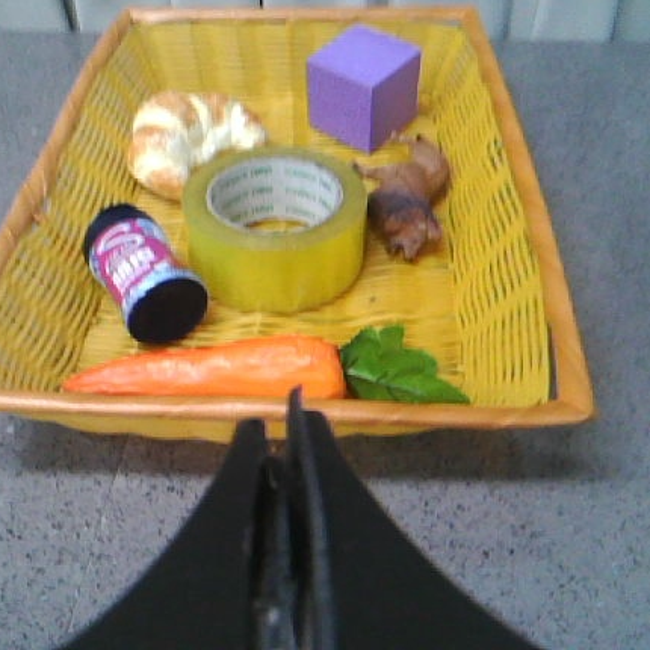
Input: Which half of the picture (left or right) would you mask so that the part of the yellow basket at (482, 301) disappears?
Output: right
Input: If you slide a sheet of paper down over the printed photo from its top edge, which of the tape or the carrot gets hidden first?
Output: the tape
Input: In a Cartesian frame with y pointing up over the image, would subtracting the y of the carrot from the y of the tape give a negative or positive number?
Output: positive
